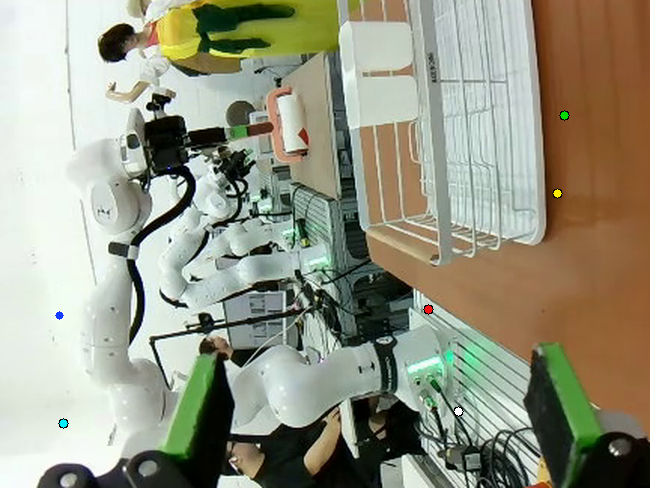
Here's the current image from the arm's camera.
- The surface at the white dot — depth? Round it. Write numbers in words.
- One hundred twelve centimetres
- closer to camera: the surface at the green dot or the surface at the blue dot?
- The surface at the green dot
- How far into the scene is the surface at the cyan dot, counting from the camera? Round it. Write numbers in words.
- Four hundred thirty-five centimetres
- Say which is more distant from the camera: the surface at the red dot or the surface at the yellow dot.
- The surface at the red dot
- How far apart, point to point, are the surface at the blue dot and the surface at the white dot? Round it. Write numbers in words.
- Four hundred seventeen centimetres
